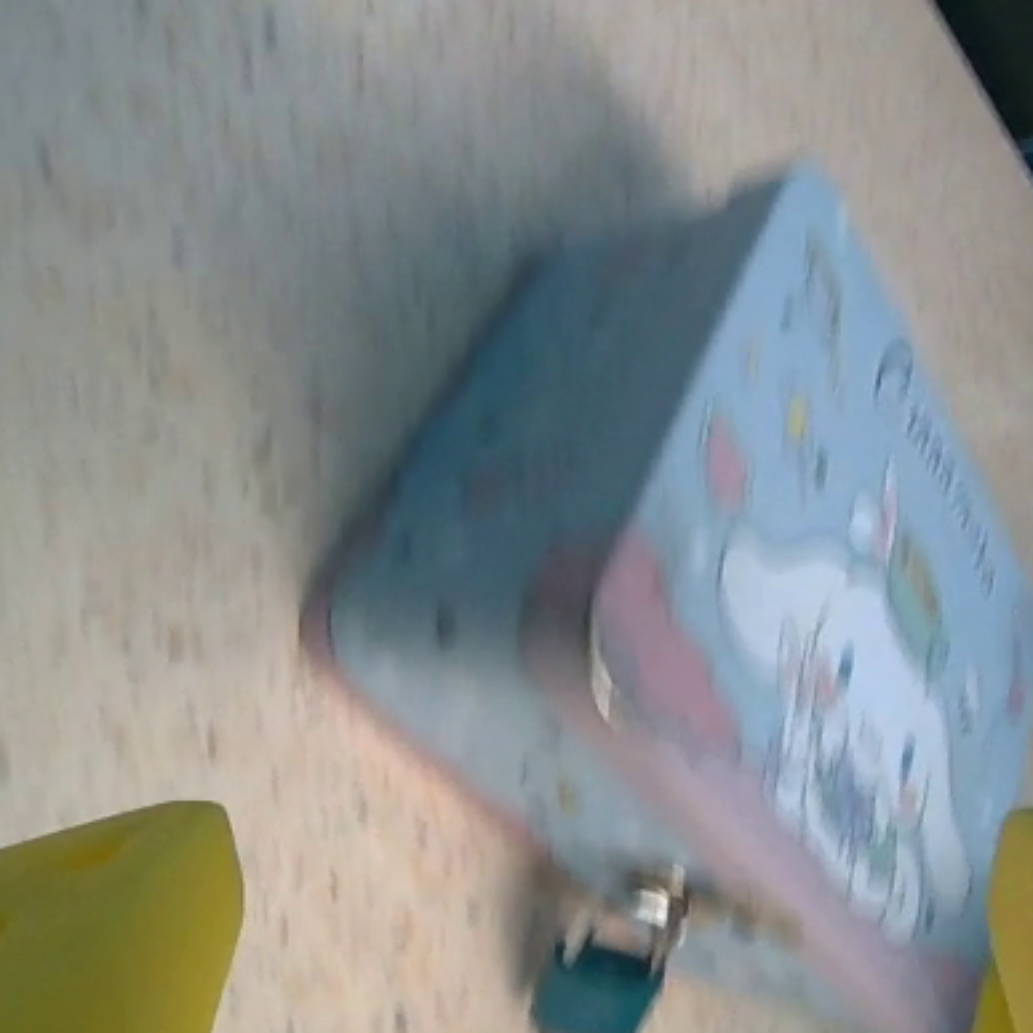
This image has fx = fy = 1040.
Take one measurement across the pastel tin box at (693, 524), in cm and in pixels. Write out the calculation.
Real span ≈ 18.0 cm
Edge pixels: (479, 343), (1012, 795)
Apparent span = √((1012 − 479)² + (795 − 343)²) = 699 px
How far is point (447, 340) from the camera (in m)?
0.235
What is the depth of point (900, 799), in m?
0.222
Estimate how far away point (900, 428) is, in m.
0.237
